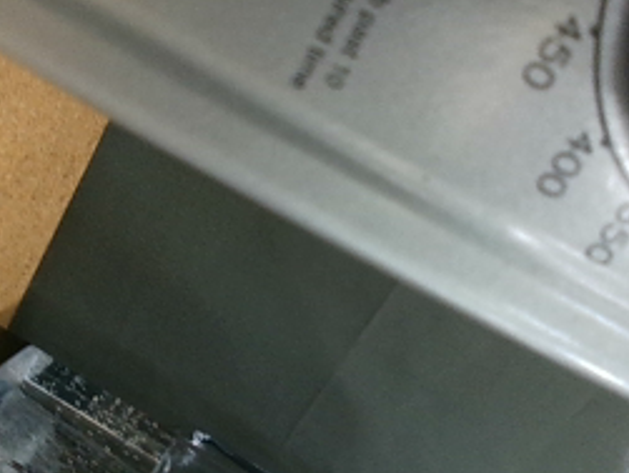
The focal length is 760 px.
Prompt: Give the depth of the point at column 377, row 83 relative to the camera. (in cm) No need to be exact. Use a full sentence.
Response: In this image, the depth of the point at column 377, row 83 is roughly 6 centimeters.

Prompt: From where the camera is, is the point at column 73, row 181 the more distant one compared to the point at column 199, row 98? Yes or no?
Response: Yes

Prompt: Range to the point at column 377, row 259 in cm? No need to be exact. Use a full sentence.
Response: The point at column 377, row 259 has a depth from the camera of 7 centimeters.

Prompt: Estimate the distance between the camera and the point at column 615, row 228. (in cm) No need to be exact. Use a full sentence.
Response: Measured from the camera, the point at column 615, row 228 is 7 centimeters away.

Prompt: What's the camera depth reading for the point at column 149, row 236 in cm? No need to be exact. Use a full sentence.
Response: The point at column 149, row 236 has a depth from the camera of 47 centimeters.

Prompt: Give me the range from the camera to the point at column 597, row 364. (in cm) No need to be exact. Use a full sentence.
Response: From the lens, the point at column 597, row 364 is about 7 centimeters away.

